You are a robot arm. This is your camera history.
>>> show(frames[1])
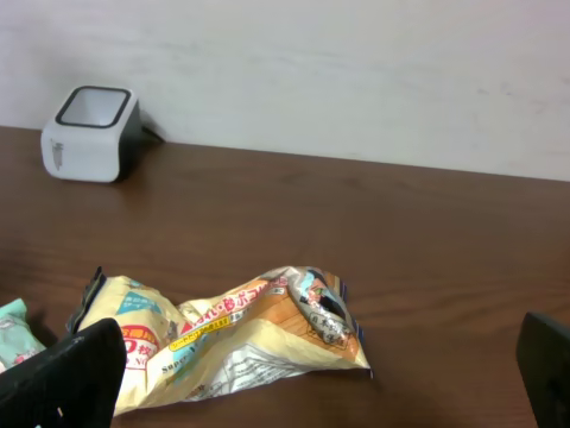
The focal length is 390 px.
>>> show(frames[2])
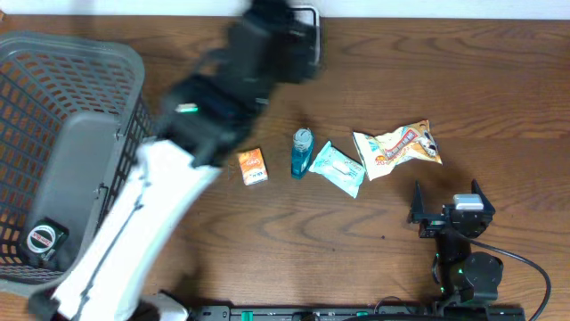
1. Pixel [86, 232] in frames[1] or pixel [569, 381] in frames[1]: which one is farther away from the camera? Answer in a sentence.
For pixel [86, 232] in frames[1] versus pixel [569, 381] in frames[1], the deeper object is pixel [86, 232] in frames[1].
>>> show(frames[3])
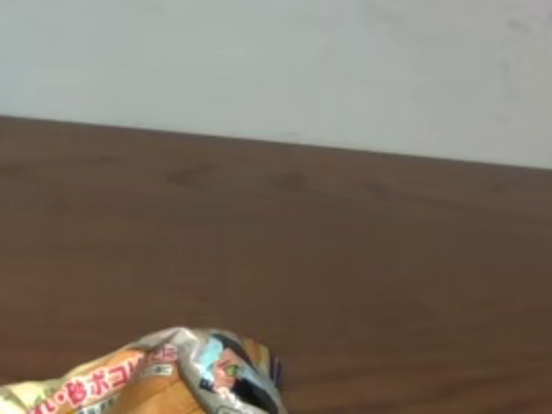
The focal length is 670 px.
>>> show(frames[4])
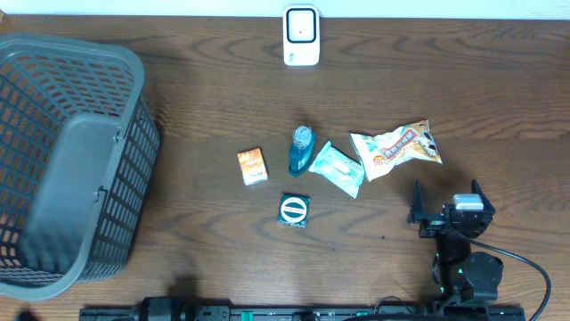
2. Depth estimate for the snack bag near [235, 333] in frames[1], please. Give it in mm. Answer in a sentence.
The distance between the camera and the snack bag near [235, 333] in frames[1] comes out to 237mm.
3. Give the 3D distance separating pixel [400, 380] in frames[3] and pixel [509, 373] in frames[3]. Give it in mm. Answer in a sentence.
The Euclidean distance from pixel [400, 380] in frames[3] to pixel [509, 373] in frames[3] measures 68mm.
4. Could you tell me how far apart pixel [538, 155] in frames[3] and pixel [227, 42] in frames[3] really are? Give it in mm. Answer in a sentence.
The 3D distance between pixel [538, 155] in frames[3] and pixel [227, 42] in frames[3] comes to 319mm.
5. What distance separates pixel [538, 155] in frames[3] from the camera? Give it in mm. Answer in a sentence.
Pixel [538, 155] in frames[3] is at a depth of 665mm.
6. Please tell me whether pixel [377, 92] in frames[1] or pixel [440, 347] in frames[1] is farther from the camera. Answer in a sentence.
For pixel [377, 92] in frames[1] versus pixel [440, 347] in frames[1], the deeper object is pixel [377, 92] in frames[1].
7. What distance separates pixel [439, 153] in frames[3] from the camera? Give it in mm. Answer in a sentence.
In camera coordinates, pixel [439, 153] in frames[3] has a depth of 654mm.
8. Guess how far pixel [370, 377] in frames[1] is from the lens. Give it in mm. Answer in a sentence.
The range from the camera to pixel [370, 377] in frames[1] is 277mm.
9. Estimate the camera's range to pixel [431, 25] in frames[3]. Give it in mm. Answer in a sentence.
The distance between the camera and pixel [431, 25] in frames[3] comes out to 595mm.
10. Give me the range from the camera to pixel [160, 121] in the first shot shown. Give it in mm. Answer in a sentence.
Relative to the camera, pixel [160, 121] in the first shot shown sits at a depth of 603mm.
